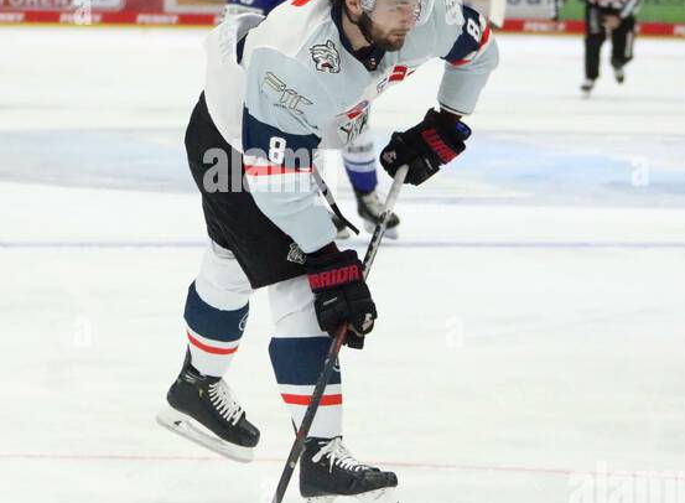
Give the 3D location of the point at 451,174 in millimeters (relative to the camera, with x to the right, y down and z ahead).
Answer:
(613, -436, 12359)

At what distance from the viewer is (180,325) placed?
24.7ft

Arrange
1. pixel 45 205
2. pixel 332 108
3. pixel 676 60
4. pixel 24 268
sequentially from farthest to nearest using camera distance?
pixel 676 60, pixel 45 205, pixel 24 268, pixel 332 108

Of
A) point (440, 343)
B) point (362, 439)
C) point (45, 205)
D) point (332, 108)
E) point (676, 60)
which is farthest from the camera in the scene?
point (676, 60)

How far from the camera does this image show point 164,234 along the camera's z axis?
9729mm

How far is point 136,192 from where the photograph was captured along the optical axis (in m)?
11.1

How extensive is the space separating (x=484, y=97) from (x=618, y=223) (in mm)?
7364

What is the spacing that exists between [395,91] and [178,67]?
2829 millimetres

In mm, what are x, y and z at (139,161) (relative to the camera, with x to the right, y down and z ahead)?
(-1167, -516, 12558)

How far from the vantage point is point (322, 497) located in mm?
4890

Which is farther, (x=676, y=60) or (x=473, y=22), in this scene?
(x=676, y=60)

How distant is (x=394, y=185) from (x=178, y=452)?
0.90 meters

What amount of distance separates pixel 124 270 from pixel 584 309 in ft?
6.09

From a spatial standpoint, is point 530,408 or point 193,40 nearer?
point 530,408

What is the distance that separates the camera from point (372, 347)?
7178 mm

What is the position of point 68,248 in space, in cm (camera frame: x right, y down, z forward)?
(-115, -1, 918)

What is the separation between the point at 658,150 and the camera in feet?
46.6

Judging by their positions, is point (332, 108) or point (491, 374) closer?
point (332, 108)

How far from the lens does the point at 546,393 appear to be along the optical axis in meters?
6.49

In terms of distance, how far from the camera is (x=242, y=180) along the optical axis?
5.11 meters

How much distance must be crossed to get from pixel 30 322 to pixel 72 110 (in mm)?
8197

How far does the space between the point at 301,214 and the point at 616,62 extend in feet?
47.5

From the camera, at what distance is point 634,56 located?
23.6 metres
